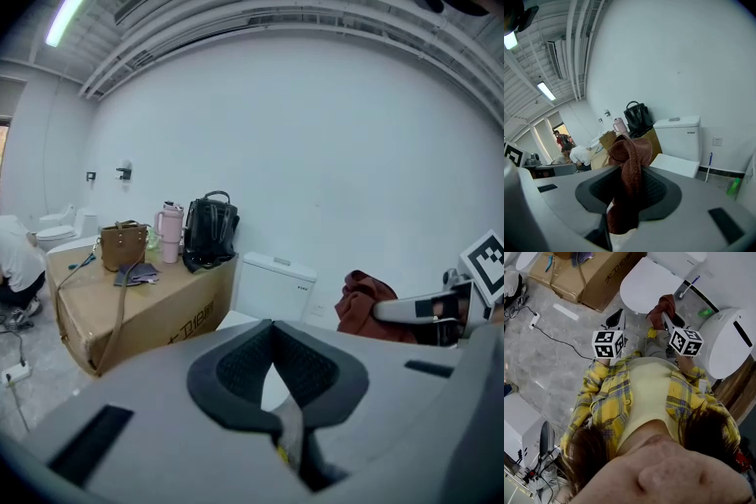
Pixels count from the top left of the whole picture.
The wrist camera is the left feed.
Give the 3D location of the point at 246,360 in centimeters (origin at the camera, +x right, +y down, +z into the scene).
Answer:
(-0.5, 6.4, 7.7)

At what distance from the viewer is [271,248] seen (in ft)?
2.855

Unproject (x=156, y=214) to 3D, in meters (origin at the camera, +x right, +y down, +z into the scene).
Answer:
(-0.389, -0.151, 0.557)

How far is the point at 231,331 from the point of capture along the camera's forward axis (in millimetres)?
93

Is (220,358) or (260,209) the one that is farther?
(260,209)

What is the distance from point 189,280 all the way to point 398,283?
1.133 metres

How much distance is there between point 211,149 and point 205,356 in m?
1.131

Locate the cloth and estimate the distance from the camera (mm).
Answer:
[365,303], 152 mm

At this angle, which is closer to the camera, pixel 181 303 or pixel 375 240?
pixel 181 303

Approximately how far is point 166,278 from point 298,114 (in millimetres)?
1108

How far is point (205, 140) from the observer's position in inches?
34.88

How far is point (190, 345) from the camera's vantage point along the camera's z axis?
73 mm

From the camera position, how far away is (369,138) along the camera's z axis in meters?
0.574

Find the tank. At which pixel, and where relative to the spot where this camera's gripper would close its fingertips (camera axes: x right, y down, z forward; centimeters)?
[276, 287], offset (9.1, 11.2, 56.7)

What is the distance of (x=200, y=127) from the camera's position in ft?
2.888

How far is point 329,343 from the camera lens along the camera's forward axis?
6.8 centimetres

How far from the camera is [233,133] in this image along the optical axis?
81.9cm

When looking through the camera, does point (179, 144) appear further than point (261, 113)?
Yes

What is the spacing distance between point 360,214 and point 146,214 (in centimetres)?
159.8
